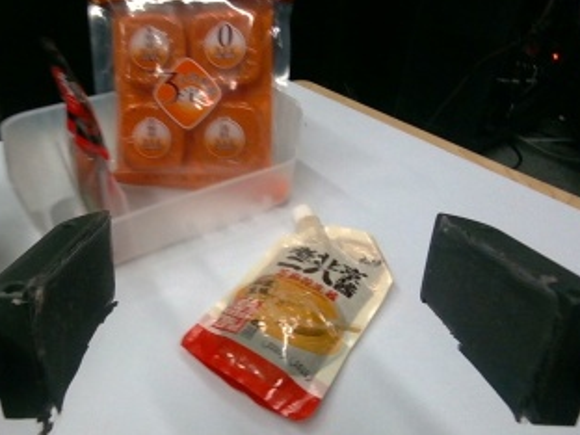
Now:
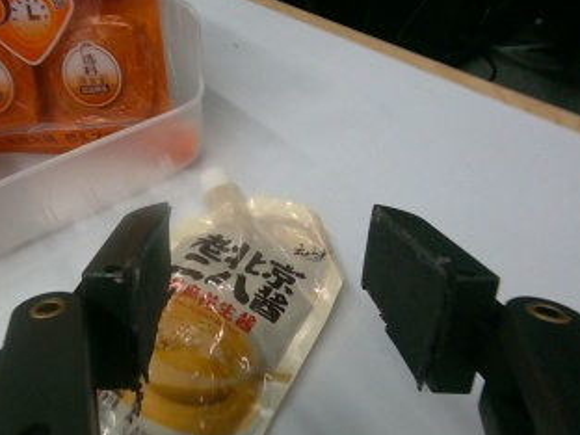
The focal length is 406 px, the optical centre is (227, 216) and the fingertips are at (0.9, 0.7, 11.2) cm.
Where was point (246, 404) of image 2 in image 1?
[333, 340]
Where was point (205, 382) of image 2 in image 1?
[309, 324]
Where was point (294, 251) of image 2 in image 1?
[359, 260]
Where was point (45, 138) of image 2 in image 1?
[181, 177]
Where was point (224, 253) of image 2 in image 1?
[312, 258]
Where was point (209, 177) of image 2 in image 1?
[298, 211]
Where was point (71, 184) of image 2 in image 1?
[205, 209]
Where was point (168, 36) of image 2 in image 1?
[275, 117]
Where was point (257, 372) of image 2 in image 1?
[339, 324]
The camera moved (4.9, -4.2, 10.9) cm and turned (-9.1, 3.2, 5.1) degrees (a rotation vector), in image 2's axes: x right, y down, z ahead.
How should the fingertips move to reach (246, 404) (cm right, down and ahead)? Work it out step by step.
In image 1: (333, 340)
Lens distortion: small
Corrected for the turn = (333, 340) rotated by (9.1, -3.2, -5.1) degrees = (313, 263)
Parallax in y = 263 − 404 = -141 px
Pixels from centre = 263 − 216 = 47 px
Depth = (focal length × move down − pixels from centre × move ahead) / parallax = (406 × (-4.2) − 47 × 10.9) / (-141) = (-1705.2 − 512.3) / (-141) = -2217.5 / (-141) = 15.7 cm
Right of the camera = (x − centre x) × depth / focal length = (246 − 227) × 15.7 / 406 = 0.7 cm
Down from the camera = (y − centre y) × depth / focal length = (404 − 216) × 15.7 / 406 = 7.3 cm
From the fingertips = (right, down, depth) − fingertips = (0.7, 7.3, 15.7) − (0.9, 0.7, 11.2) = (-0.2, 6.6, 4.5) cm
Between the fingers? no
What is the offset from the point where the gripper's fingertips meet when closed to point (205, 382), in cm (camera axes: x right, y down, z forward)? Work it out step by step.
In image 1: (309, 324)
Lens distortion: small
Corrected for the turn = (309, 324) rotated by (9.1, -3.2, -5.1) degrees = (290, 250)
Parallax in y = 250 − 382 = -132 px
Pixels from centre = 250 − 216 = 34 px
Depth = (focal length × move down − pixels from centre × move ahead) / parallax = (406 × (-4.2) − 34 × 10.9) / (-132) = (-1705.2 − 370.6) / (-132) = -2075.8 / (-132) = 15.7 cm
Right of the camera = (x − centre x) × depth / focal length = (205 − 227) × 15.7 / 406 = -0.9 cm
Down from the camera = (y − centre y) × depth / focal length = (382 − 216) × 15.7 / 406 = 6.4 cm
From the fingertips = (right, down, depth) − fingertips = (-0.9, 6.4, 15.7) − (0.9, 0.7, 11.2) = (-1.8, 5.7, 4.5) cm
Between the fingers? no
